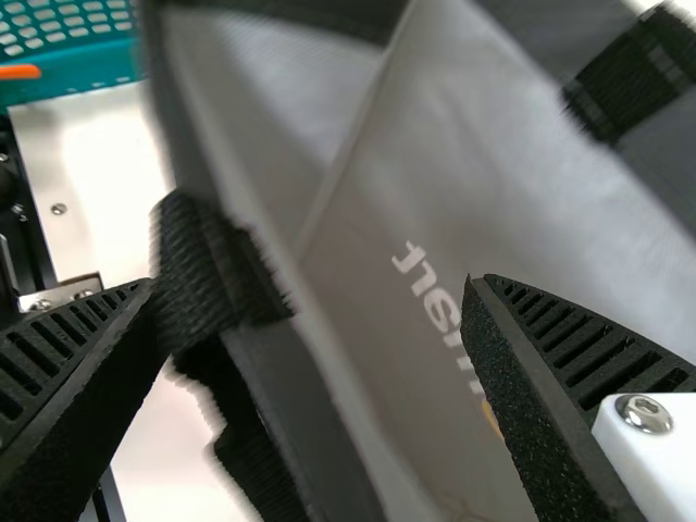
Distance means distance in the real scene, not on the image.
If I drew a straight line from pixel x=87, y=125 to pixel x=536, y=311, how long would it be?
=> 56.9 cm.
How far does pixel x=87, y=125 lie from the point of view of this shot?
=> 50.5 cm.
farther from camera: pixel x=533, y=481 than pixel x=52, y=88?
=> Nope.
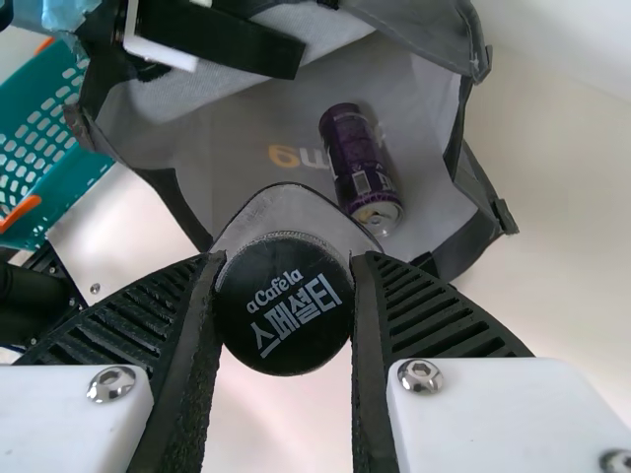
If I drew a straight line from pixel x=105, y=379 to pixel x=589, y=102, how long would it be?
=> 52.1 cm.
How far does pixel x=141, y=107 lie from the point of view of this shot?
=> 24.0 cm.
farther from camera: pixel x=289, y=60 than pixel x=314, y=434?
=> Nope.
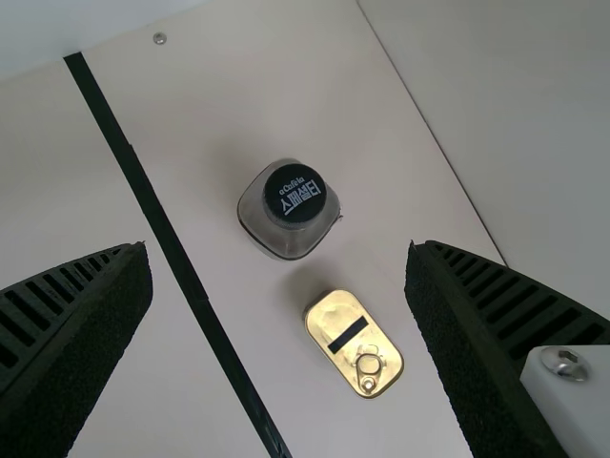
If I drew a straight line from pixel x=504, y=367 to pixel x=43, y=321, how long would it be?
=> 9.1 cm.
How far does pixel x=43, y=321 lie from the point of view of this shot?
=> 7.8 cm.
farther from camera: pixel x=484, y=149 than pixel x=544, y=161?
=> Yep.
